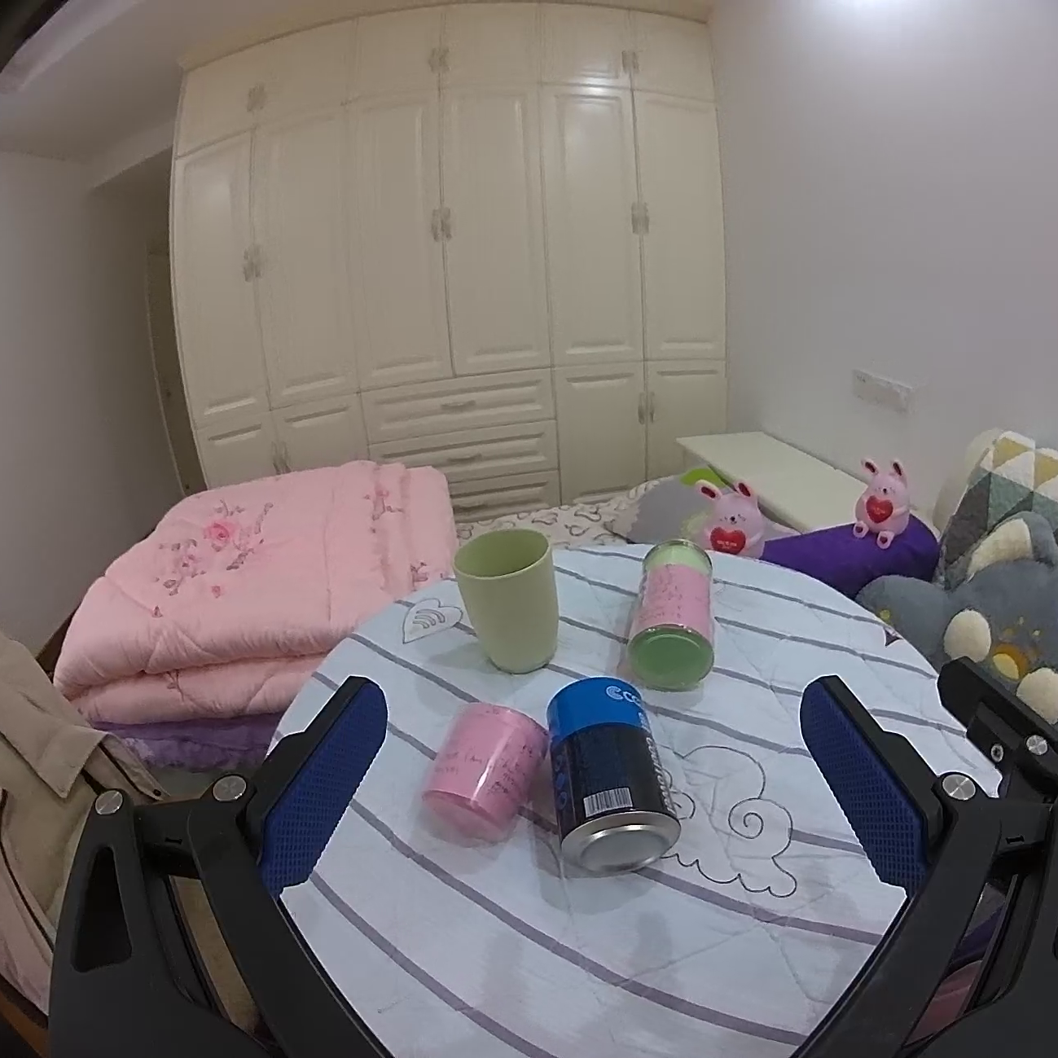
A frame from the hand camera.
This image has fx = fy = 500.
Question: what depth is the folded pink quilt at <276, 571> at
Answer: 87.4 centimeters

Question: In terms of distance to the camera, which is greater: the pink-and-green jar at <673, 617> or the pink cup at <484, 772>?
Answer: the pink-and-green jar

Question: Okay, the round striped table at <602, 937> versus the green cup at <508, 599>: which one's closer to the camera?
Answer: the round striped table

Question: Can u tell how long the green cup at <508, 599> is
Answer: 12.0 centimeters

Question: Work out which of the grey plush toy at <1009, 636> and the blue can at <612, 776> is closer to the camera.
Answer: the blue can

